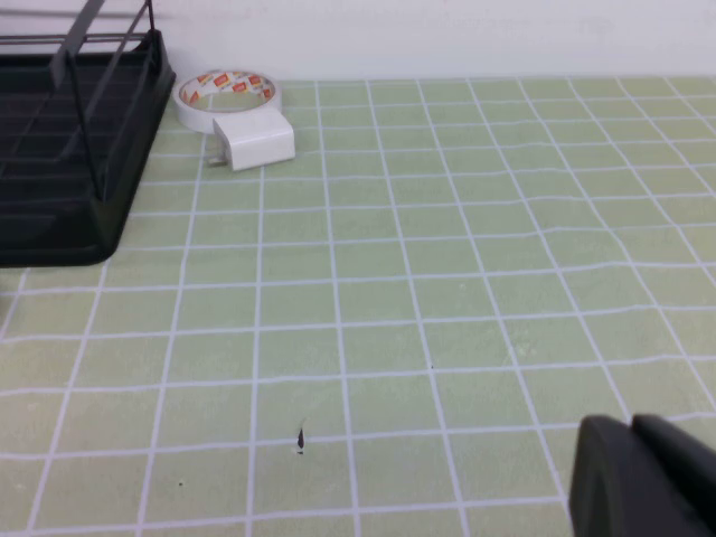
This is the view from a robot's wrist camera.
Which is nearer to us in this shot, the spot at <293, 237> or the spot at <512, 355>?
The spot at <512, 355> is nearer.
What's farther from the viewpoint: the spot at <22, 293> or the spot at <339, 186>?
The spot at <339, 186>, I'd say.
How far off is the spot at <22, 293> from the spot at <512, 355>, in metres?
I get 0.305 m.
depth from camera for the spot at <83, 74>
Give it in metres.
It's about 0.630 m away.
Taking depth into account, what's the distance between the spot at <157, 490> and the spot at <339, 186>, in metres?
0.285 m or so.
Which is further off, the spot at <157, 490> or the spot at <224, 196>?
The spot at <224, 196> is the farther one.
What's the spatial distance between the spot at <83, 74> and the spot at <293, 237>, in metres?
About 0.299 m apart.
